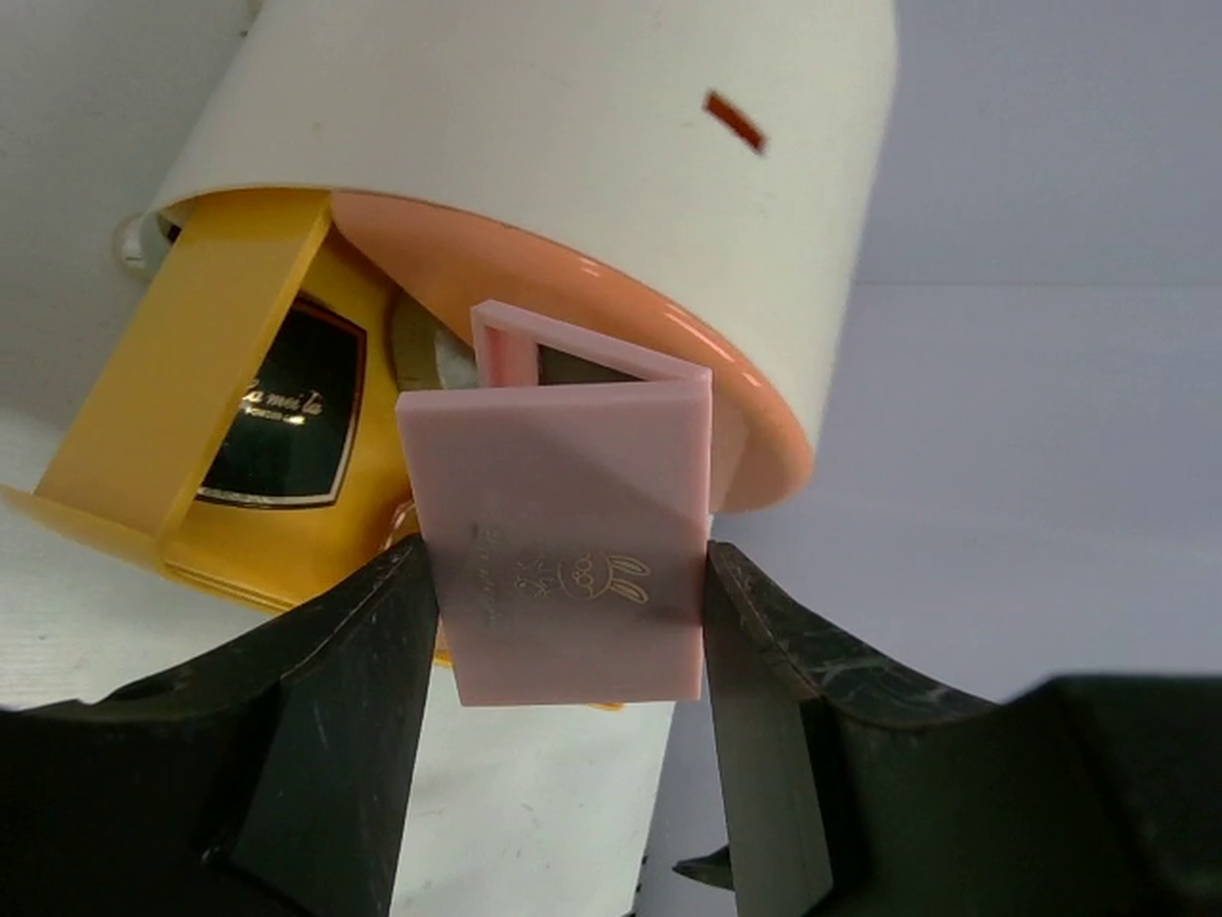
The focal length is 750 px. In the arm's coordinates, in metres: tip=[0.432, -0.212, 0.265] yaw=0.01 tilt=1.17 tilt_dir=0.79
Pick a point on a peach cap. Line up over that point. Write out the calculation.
Peach cap: pixel (650, 316)
Going straight down, the gripper lands at: (569, 550)
Error right in the image ≈ 0.037 m
Error up in the image ≈ 0.047 m
Image right, in the arm's axes = (cos(yaw), sin(yaw)) = (cos(0.01), sin(0.01)) = (1.000, 0.010)
Image up, in the arm's axes = (-sin(yaw), cos(yaw)) = (-0.010, 1.000)
Move = error right × image right + error up × image up = 0.037 × (1.000, 0.010) + 0.047 × (-0.010, 1.000) = (0.037, 0.047) m
Goal = tip + move = (0.432, -0.212) + (0.037, 0.047) = (0.469, -0.165) m
Distance to move = √(0.037² + 0.047²) = 0.060 m
Lined up to begin with (within 0.02 m)? 0.060 ≥ 0.02, so no
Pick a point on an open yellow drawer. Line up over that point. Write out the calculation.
Open yellow drawer: pixel (165, 451)
Going straight down, the gripper lands at: (569, 550)
Error right in the image ≈ -0.034 m
Error up in the image ≈ 0.018 m
Image right, in the arm's axes = (cos(yaw), sin(yaw)) = (cos(0.01), sin(0.01)) = (1.000, 0.010)
Image up, in the arm's axes = (-sin(yaw), cos(yaw)) = (-0.010, 1.000)
Move = error right × image right + error up × image up = -0.034 × (1.000, 0.010) + 0.018 × (-0.010, 1.000) = (-0.034, 0.018) m
Goal = tip + move = (0.432, -0.212) + (-0.034, 0.018) = (0.398, -0.194) m
Distance to move = √((-0.034)² + 0.018²) = 0.038 m
Lined up to begin with (within 0.02 m)? 0.038 ≥ 0.02, so no
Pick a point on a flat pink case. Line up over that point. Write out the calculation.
Flat pink case: pixel (573, 545)
Going straight down, the gripper lands at: (569, 550)
Error right in the image ≈ -0.009 m
Error up in the image ≈ 0.004 m
Image right, in the arm's axes = (cos(yaw), sin(yaw)) = (cos(0.01), sin(0.01)) = (1.000, 0.010)
Image up, in the arm's axes = (-sin(yaw), cos(yaw)) = (-0.010, 1.000)
Move = error right × image right + error up × image up = -0.009 × (1.000, 0.010) + 0.004 × (-0.010, 1.000) = (-0.009, 0.004) m
Goal = tip + move = (0.432, -0.212) + (-0.009, 0.004) = (0.423, -0.208) m
Distance to move = √((-0.009)² + 0.004²) = 0.010 m
Lined up to begin with (within 0.02 m)? 0.010 < 0.02, so yes
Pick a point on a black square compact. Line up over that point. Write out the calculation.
Black square compact: pixel (287, 411)
Going straight down, the gripper lands at: (569, 550)
Error right in the image ≈ 0.024 m (as if seen from straight overhead; perspective puts the point's pixel left of the landing spot)
Error up in the image ≈ 0.019 m
Image right, in the arm's axes = (cos(yaw), sin(yaw)) = (cos(0.01), sin(0.01)) = (1.000, 0.010)
Image up, in the arm's axes = (-sin(yaw), cos(yaw)) = (-0.010, 1.000)
Move = error right × image right + error up × image up = 0.024 × (1.000, 0.010) + 0.019 × (-0.010, 1.000) = (0.024, 0.019) m
Goal = tip + move = (0.432, -0.212) + (0.024, 0.019) = (0.456, -0.193) m
Distance to move = √(0.024² + 0.019²) = 0.031 m
Lined up to begin with (within 0.02 m)? 0.031 ≥ 0.02, so no
